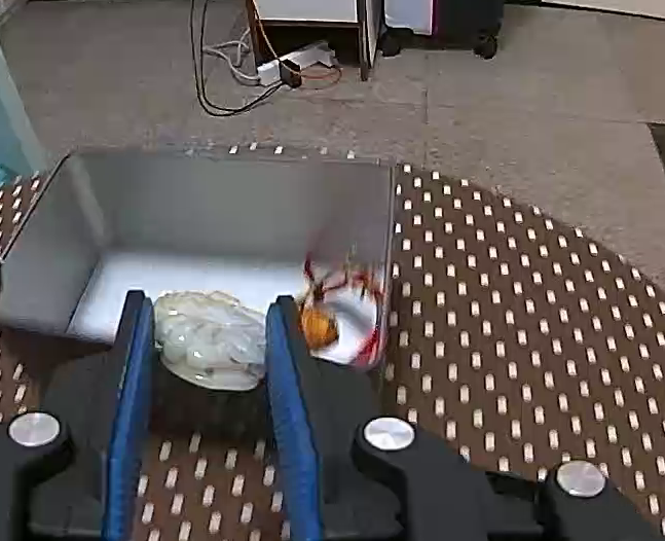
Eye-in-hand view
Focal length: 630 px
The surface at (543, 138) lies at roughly 4.8 feet from the camera.
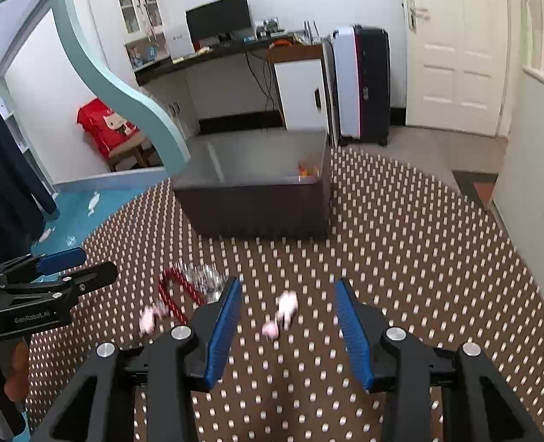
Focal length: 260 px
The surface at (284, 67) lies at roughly 4.2 feet from the camera.
